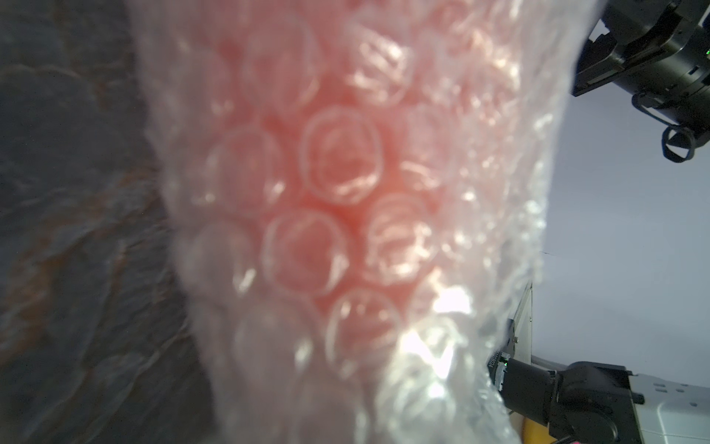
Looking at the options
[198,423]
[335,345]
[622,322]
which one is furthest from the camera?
[622,322]

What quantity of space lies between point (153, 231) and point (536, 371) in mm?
440

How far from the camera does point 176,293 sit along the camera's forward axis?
0.256 feet

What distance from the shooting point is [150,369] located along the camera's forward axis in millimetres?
74

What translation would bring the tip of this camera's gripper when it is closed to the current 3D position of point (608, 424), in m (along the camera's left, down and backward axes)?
(-0.258, 0.146, -0.158)

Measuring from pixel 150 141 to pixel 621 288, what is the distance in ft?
2.53

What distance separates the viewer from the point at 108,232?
0.07 metres

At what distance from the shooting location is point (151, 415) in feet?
0.24

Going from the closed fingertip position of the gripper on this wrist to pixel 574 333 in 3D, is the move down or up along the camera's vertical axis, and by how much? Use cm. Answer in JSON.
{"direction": "down", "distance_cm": 21.1}

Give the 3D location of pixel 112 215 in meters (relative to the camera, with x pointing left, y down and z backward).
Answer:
(0.065, -0.001, -0.067)

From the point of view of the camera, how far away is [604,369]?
0.28 m

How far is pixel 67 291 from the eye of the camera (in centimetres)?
6.1

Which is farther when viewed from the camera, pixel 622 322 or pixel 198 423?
pixel 622 322

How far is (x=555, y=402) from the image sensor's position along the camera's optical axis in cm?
29.6

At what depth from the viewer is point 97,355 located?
66mm

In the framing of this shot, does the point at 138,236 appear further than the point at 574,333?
No

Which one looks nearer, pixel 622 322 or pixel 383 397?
pixel 383 397

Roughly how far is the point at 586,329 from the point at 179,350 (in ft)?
2.65

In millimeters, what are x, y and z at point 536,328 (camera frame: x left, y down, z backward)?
(-463, 264, -639)

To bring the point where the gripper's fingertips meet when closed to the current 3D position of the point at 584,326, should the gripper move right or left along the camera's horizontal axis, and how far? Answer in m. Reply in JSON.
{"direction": "right", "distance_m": 0.536}

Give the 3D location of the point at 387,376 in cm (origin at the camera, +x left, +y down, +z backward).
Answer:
(-0.8, 3.7, -6.3)

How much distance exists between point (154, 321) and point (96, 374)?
16 mm

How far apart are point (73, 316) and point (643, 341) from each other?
87.8 cm

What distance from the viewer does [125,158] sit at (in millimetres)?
68

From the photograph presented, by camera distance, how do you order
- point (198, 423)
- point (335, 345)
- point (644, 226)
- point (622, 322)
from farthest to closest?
point (622, 322)
point (644, 226)
point (198, 423)
point (335, 345)

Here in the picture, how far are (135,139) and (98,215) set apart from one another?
0.070 ft

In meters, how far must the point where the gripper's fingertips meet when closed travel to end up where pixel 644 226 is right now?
0.64
